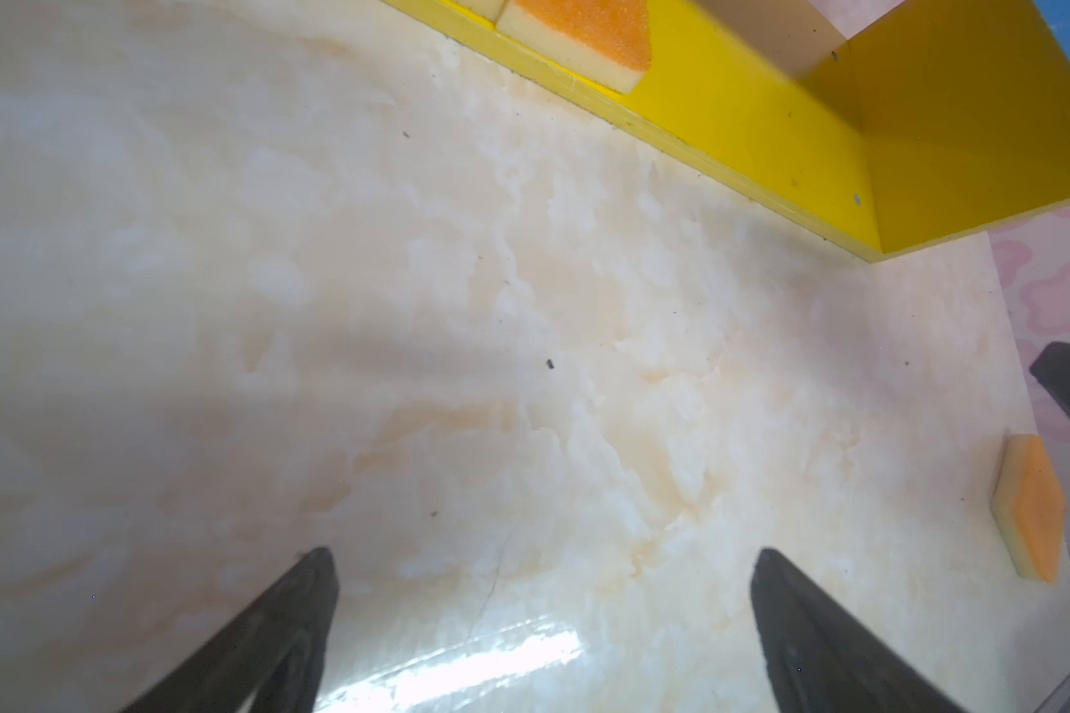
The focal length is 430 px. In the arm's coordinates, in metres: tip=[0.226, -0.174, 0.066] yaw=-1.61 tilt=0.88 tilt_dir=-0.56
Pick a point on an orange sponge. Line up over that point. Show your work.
Orange sponge: pixel (575, 9)
Where the gripper would land: (442, 535)
Offset right in the picture ≈ 0.033 m
Offset up in the picture ≈ 0.192 m
Picture right, in the arm's axes = (cos(yaw), sin(yaw)) = (cos(-1.61), sin(-1.61)) = (-0.039, -0.999)
Picture up, in the arm's axes = (-sin(yaw), cos(yaw)) = (0.999, -0.039)
Move = offset right × picture right + offset up × picture up = 0.033 × (-0.039, -0.999) + 0.192 × (0.999, -0.039) = (0.191, -0.040) m
Goal = tip + move = (0.226, -0.174) + (0.191, -0.040) = (0.417, -0.214) m
Length of the move = √(0.191² + (-0.040)²) = 0.195 m
Lined up before moving (within 0.02 m)? 0.195 ≥ 0.02, so no
